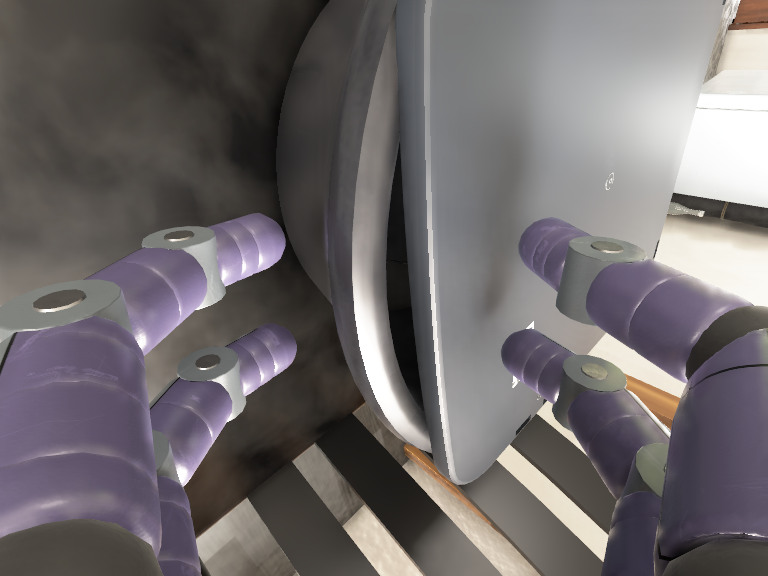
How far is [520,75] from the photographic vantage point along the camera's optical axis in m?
0.13

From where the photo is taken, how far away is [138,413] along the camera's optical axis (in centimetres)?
6.3

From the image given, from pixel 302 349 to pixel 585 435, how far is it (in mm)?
199

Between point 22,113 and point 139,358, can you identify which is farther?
point 22,113

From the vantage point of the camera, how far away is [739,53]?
215.9 cm

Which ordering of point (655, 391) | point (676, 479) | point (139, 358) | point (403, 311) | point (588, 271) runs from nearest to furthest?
point (676, 479) < point (139, 358) < point (588, 271) < point (403, 311) < point (655, 391)

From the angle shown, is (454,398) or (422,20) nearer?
(422,20)

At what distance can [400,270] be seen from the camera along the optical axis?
1.054 feet

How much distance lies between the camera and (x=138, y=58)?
0.17 metres

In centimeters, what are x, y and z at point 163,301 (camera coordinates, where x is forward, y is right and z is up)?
(9.8, -5.2, -0.3)

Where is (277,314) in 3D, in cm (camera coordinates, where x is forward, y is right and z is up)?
(26.0, -6.7, -1.7)

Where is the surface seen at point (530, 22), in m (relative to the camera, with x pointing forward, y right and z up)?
(0.124, 0.044, 0.079)

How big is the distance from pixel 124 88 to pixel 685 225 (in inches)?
106.82

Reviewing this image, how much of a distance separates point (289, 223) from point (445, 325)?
0.12 m

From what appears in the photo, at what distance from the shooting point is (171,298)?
100mm

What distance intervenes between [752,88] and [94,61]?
101.00 inches

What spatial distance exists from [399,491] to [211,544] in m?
0.78

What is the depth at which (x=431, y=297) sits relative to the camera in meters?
0.14

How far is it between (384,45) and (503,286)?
101 millimetres

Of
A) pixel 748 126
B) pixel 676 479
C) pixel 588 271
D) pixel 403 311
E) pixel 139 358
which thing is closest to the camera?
pixel 676 479

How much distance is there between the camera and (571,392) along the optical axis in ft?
0.43

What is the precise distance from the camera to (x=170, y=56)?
17.6 cm

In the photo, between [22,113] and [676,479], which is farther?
[22,113]
